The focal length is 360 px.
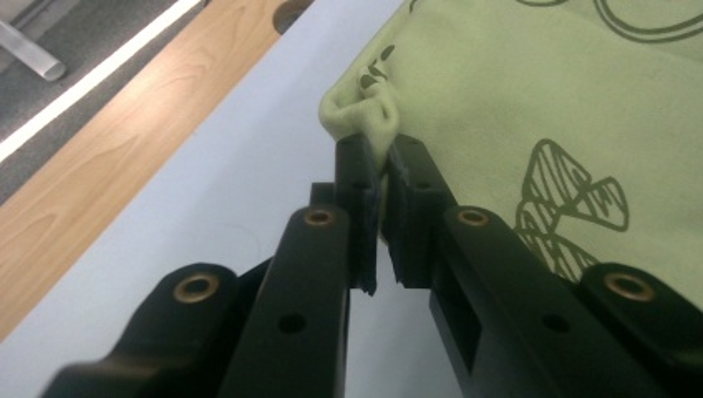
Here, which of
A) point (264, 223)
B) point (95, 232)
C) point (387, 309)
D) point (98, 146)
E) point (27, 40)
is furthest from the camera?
point (27, 40)

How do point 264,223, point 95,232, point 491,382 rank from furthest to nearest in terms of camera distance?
point 95,232, point 264,223, point 491,382

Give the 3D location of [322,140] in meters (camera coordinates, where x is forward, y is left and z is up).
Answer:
(0.258, 0.021, 0.042)

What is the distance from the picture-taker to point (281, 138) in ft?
0.855

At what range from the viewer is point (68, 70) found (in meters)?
1.134

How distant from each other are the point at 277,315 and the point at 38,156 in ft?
4.359

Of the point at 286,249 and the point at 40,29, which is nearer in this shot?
the point at 286,249

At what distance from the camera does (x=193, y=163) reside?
257 mm

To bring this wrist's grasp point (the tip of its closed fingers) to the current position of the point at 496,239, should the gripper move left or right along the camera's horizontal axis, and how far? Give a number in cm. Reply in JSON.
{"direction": "right", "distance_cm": 2.5}

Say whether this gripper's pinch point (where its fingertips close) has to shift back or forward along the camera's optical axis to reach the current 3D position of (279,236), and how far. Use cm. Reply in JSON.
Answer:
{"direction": "forward", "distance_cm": 12.9}

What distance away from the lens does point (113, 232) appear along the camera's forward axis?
244 mm

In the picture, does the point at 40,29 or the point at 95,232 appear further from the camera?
the point at 40,29

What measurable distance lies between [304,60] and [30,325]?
0.258m

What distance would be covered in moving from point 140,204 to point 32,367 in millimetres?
113

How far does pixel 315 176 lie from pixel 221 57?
0.156 metres

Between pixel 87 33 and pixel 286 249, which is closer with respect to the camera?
pixel 286 249

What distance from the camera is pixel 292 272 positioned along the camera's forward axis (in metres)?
0.065

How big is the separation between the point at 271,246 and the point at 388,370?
104 mm

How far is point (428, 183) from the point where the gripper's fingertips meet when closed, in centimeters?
2.4

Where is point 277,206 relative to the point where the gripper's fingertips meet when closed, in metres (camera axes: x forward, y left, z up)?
(0.136, 0.055, -0.010)

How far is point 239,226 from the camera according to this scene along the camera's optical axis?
240mm

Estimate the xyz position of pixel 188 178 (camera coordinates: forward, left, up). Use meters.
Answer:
(0.254, 0.115, 0.015)

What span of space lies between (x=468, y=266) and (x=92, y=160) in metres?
0.319

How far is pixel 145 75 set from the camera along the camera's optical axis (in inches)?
12.28

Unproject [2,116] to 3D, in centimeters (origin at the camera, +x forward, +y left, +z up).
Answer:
(108.5, 105.8, 25.0)

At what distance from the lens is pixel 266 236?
23.7cm

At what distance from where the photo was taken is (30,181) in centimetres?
28.3
